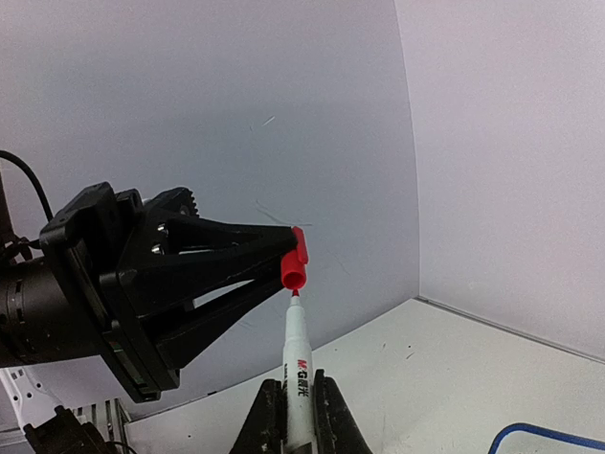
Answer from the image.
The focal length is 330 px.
Q1. Which is farther out, the marker at column 296, row 355 or pixel column 108, row 81?
A1. pixel column 108, row 81

Q2. Which is farther out, pixel column 473, row 387 or pixel column 324, row 102?
A2. pixel column 324, row 102

Q3. Which is farther out, pixel column 113, row 53 or pixel column 123, row 410?
A3. pixel column 123, row 410

Q4. Depth reading at pixel column 438, row 420 in centimeters? Digits only.
A4. 40.8

